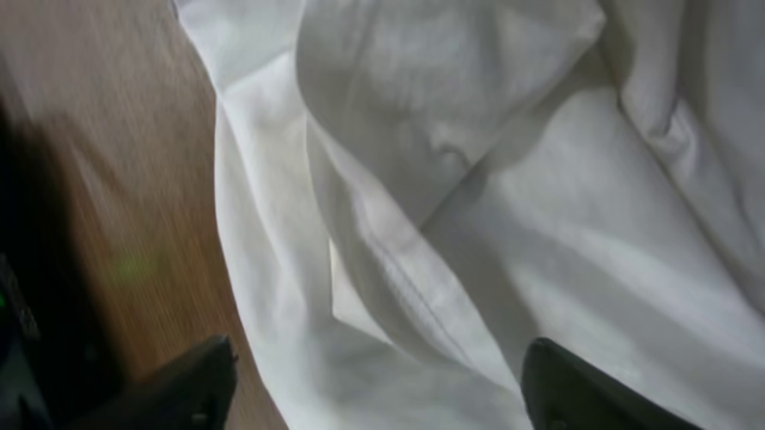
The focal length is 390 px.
How far left or right, up or down, and forward or back must the fingertips move to reach the white cloth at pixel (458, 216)? Use mm. Roughly is fine.
Answer:
right: 29 mm; up: 10 mm; forward: 60 mm
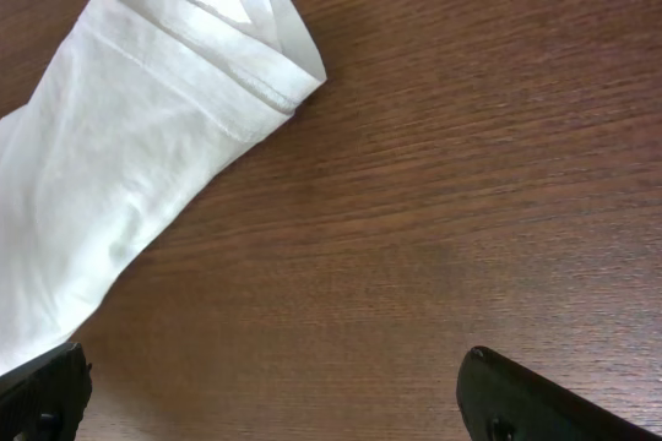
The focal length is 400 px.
How far left or right, up or down, and forward or back must the fingertips move to reach the white cloth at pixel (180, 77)? Use mm. Roughly is fine.
Answer:
left: 46 mm; up: 54 mm; forward: 131 mm
